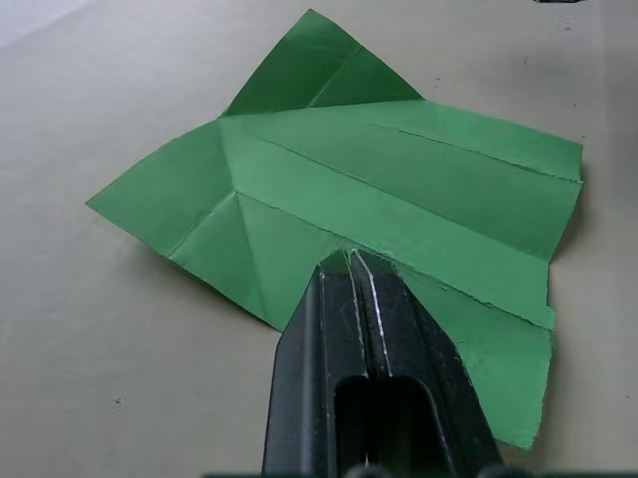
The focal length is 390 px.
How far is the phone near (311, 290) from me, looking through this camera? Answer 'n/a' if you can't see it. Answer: n/a
Locate the paper and estimate the distance from the camera (centimetres). Answer 'n/a' if you can't see it. Answer: (398, 189), 14.2 cm
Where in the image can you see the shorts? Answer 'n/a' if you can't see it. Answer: n/a
